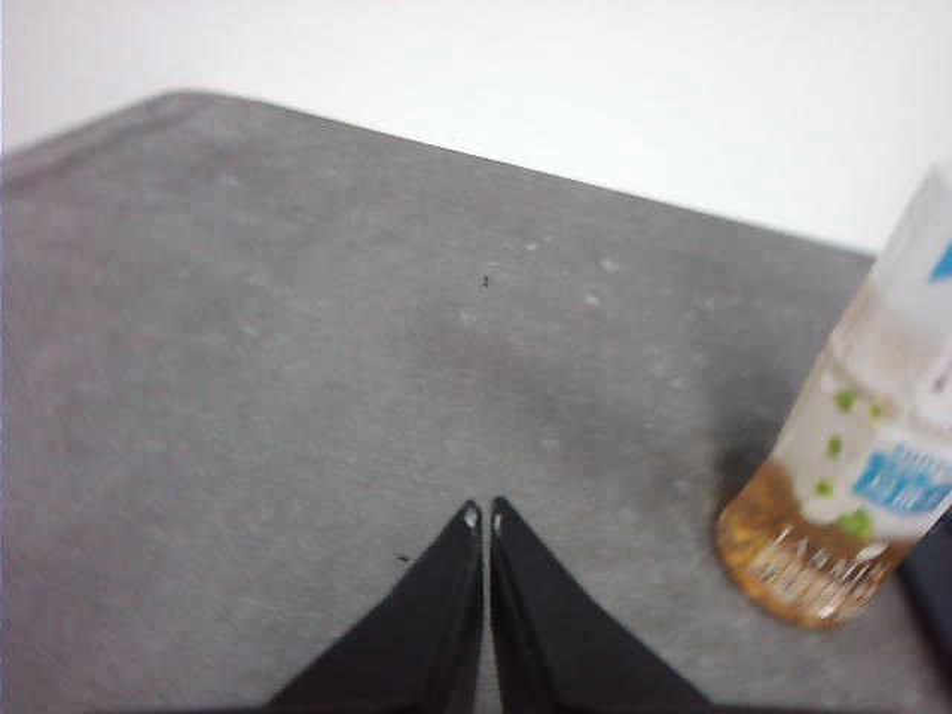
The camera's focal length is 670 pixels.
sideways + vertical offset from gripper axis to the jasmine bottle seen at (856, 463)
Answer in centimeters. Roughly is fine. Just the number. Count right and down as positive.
+13, +5
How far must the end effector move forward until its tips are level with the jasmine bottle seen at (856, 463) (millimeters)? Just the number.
103
